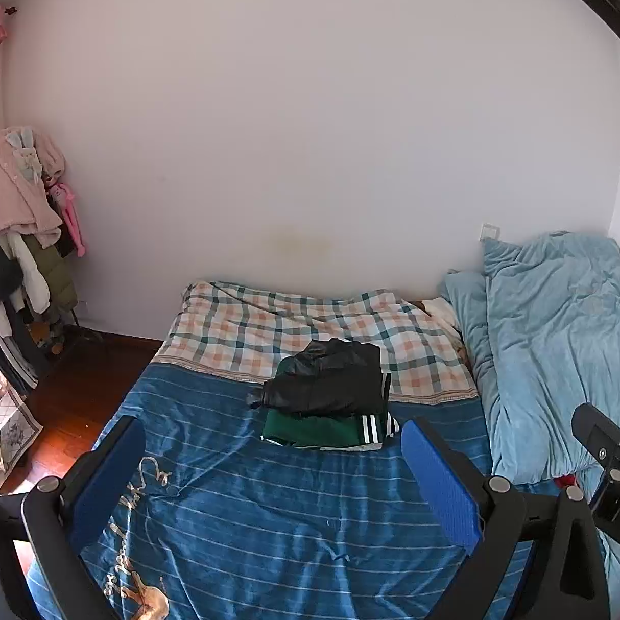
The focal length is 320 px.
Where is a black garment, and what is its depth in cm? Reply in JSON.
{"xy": [335, 378], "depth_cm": 77.5}
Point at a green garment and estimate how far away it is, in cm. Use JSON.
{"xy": [49, 260], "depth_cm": 122.7}
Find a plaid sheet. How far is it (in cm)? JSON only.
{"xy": [236, 332], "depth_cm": 116.3}
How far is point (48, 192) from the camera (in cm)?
126.0
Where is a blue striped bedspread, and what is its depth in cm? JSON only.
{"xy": [318, 546], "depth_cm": 57.7}
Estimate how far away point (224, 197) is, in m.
1.226
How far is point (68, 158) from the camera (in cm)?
120.2
